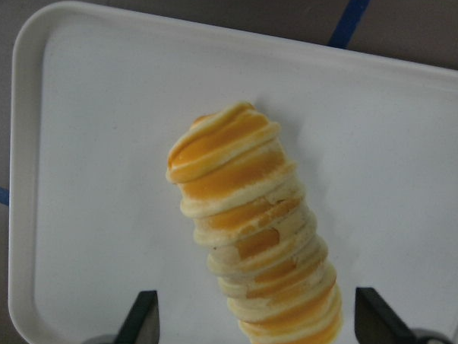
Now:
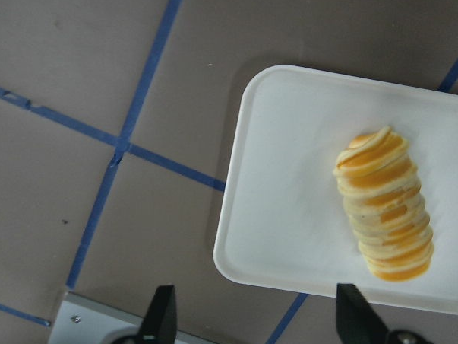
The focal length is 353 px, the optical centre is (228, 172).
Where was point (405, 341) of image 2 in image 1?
on the gripper
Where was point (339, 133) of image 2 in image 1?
[182, 117]
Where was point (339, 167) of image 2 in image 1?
[170, 167]
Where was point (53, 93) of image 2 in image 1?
out of view
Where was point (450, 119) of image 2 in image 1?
[350, 94]
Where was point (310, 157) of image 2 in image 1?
[143, 157]
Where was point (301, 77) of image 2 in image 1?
[109, 27]
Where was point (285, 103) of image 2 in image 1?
[91, 70]
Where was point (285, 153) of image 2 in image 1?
[103, 149]
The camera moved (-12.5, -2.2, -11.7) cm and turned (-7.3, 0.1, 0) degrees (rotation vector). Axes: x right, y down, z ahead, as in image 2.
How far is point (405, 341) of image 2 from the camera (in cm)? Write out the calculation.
Match in image 1: it moves with the camera, so can't triangulate
Depth by eye ~ 10.4 cm
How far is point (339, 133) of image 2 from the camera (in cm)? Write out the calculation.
Match in image 1: (182, 117)
Lens distortion: small
Corrected for the turn = (182, 117) rotated by (7.3, -0.1, 0) degrees = (180, 70)
Shift in x = 180 - 339 = -159 px
Pixels from centre = 180 - 228 = -48 px
Depth = (focal length * move right - pixels from centre * move ahead) / shift = (353 * (-12.5) - (-48) * (-11.7)) / (-159) = (-4412.5 - 561.6) / (-159) = -4974.1 / (-159) = 31.3 cm
